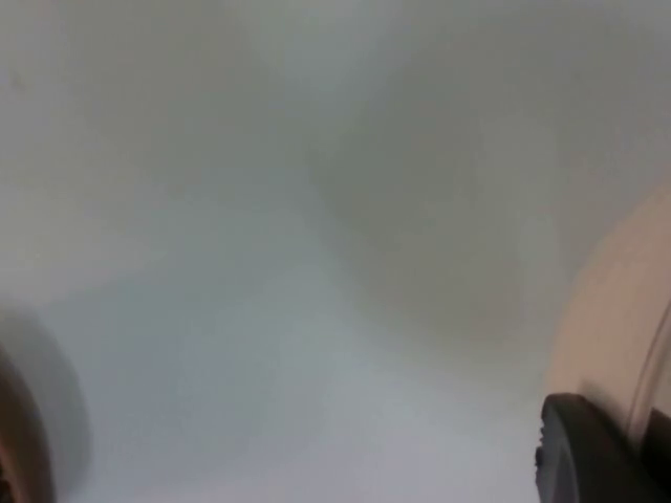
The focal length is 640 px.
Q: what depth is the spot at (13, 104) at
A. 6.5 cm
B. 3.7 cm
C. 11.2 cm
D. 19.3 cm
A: D
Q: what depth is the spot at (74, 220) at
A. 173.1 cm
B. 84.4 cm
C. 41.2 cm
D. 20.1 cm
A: D
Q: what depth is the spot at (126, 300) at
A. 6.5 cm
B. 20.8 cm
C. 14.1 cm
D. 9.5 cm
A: B
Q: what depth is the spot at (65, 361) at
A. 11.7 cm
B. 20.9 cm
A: B
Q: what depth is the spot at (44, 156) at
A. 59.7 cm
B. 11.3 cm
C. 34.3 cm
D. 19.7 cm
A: D
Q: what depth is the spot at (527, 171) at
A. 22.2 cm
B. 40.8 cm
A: A
